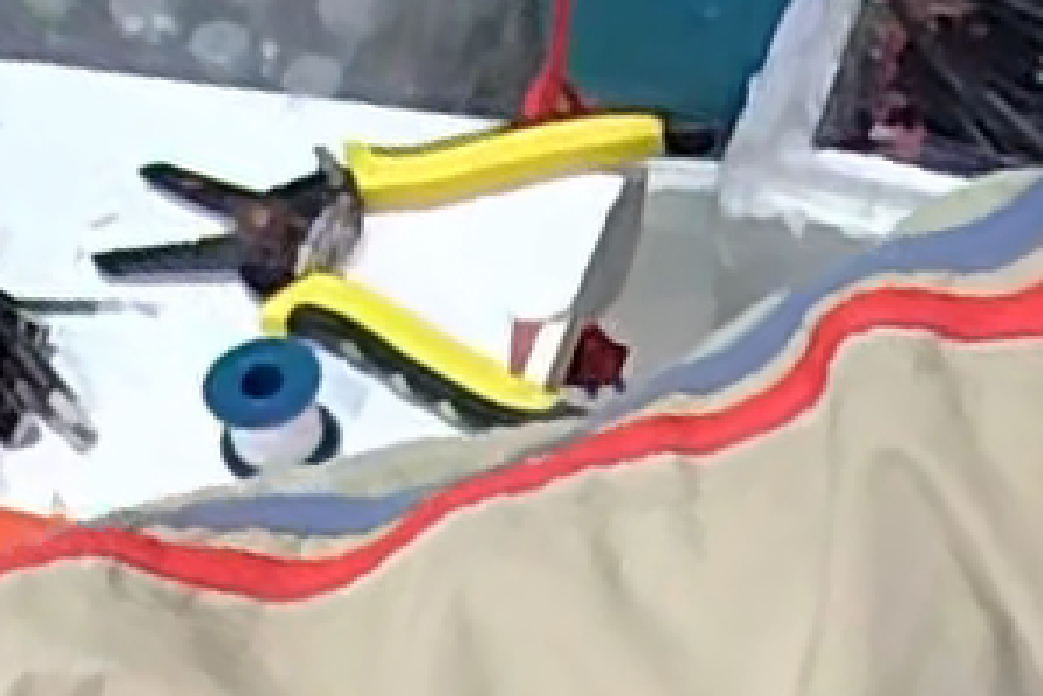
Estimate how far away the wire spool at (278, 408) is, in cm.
58.3
